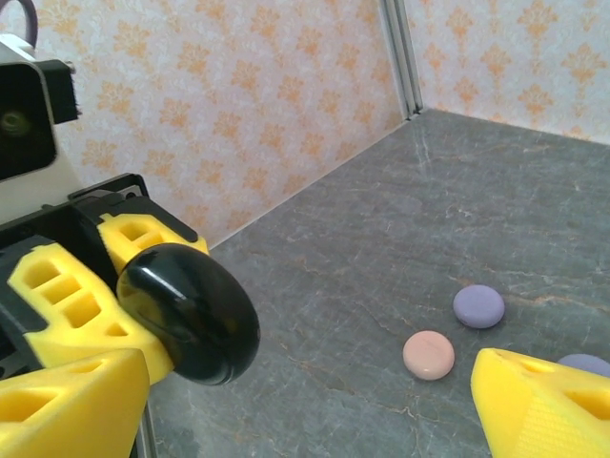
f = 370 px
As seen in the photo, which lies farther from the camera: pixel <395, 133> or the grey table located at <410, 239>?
The more distant is pixel <395, 133>.
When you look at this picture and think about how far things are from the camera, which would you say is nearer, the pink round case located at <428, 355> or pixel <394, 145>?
The pink round case located at <428, 355> is closer to the camera.
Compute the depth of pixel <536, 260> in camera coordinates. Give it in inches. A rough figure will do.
It's about 17 inches away.
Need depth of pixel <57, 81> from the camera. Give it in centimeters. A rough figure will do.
14 centimeters or so.
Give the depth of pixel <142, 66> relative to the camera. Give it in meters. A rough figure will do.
Depth: 0.60 meters.
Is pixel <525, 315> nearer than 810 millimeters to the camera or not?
yep
